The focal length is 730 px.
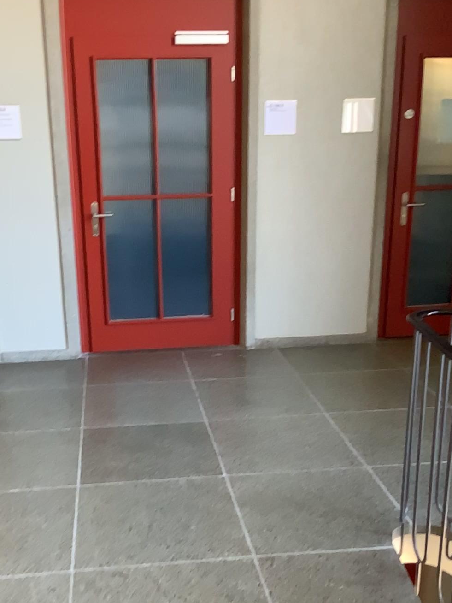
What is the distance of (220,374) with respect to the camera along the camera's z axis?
4.80 metres

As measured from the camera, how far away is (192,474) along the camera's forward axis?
11.2 feet

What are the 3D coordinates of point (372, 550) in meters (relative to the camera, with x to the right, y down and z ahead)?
(0.57, 0.96, 2.81)

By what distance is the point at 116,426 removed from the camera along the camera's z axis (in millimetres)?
3972

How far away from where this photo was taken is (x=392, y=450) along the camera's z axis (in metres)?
3.67

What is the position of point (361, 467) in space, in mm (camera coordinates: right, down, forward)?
(651, 798, 3512)

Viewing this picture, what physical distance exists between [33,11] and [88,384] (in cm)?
236

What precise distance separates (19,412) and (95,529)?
4.66 feet

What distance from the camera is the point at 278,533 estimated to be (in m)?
2.92

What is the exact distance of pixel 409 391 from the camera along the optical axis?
2.65 metres

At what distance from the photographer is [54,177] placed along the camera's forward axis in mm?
4907

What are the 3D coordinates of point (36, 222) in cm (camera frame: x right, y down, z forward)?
(-125, -52, 485)

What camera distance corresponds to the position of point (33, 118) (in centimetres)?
479

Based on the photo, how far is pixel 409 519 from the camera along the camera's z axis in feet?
8.79
